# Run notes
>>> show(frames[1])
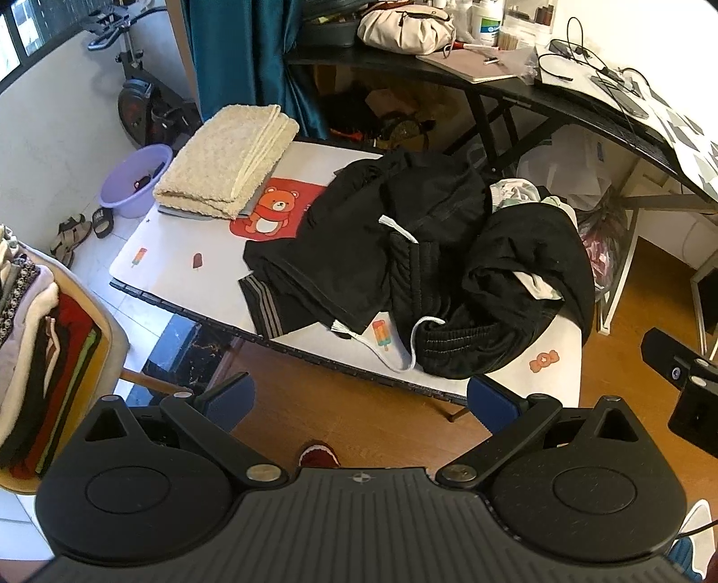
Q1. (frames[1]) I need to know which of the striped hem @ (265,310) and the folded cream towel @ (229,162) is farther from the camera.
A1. Looks like the folded cream towel.

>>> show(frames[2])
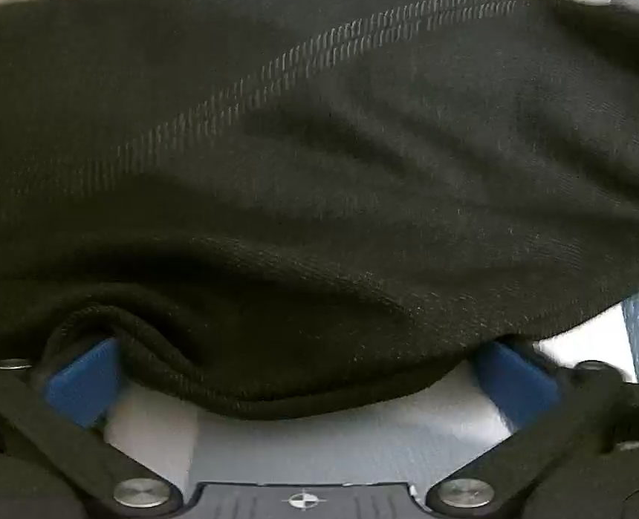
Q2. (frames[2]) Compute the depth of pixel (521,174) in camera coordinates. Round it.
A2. I'd estimate 0.17 m.

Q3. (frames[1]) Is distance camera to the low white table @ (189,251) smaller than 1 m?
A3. yes

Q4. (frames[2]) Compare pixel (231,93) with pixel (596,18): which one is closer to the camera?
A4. That would be pixel (231,93).

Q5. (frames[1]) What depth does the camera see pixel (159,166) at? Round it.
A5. That's 1.37 m.

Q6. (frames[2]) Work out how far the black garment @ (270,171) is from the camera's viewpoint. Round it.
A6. 0.16 m or so.

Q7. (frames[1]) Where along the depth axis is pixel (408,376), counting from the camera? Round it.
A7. I'd estimate 0.50 m.

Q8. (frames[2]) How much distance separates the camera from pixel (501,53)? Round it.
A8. Estimated at 0.17 m.

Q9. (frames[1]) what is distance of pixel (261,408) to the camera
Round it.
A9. 0.97 m from the camera.

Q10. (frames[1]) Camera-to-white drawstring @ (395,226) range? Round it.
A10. 0.54 m, roughly.

